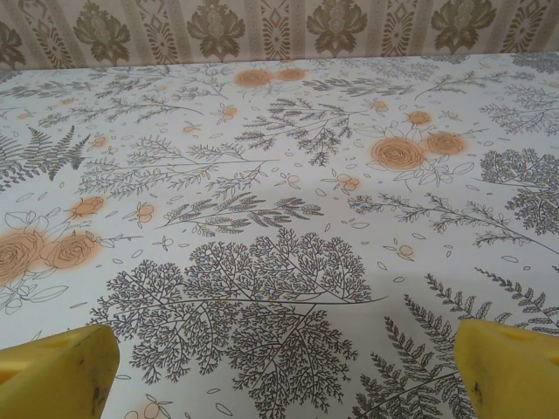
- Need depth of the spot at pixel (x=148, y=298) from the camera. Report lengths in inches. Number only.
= 7.6
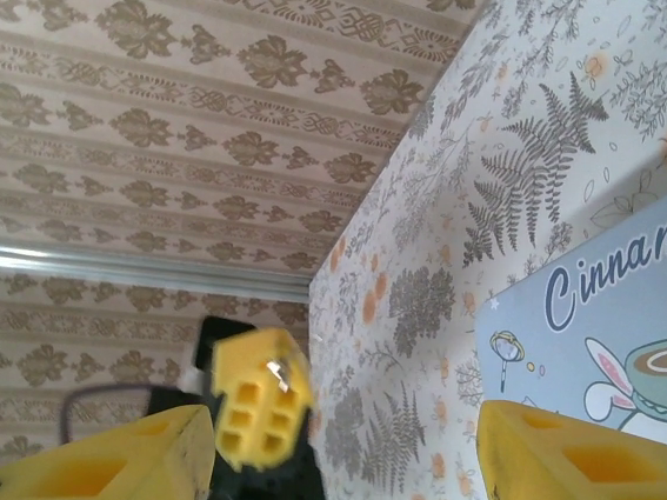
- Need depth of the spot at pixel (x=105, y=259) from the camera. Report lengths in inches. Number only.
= 32.6
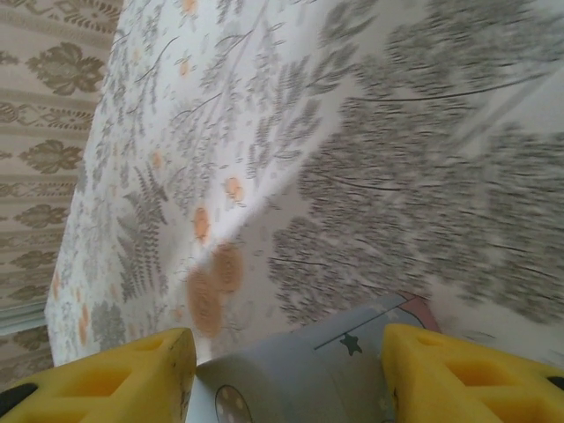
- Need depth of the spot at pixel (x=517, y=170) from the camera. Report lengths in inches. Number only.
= 4.0
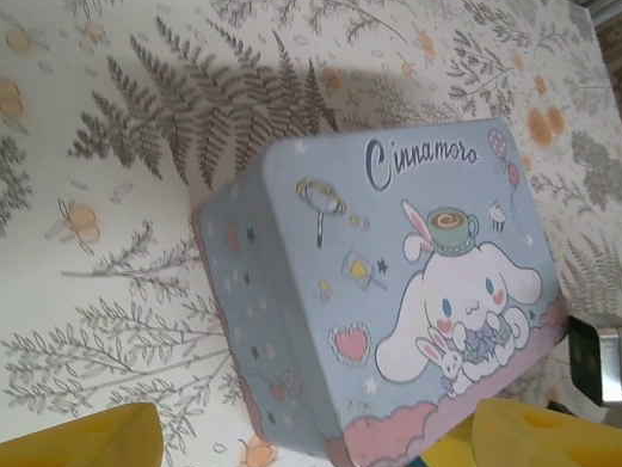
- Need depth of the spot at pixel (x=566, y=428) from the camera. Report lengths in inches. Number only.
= 2.9
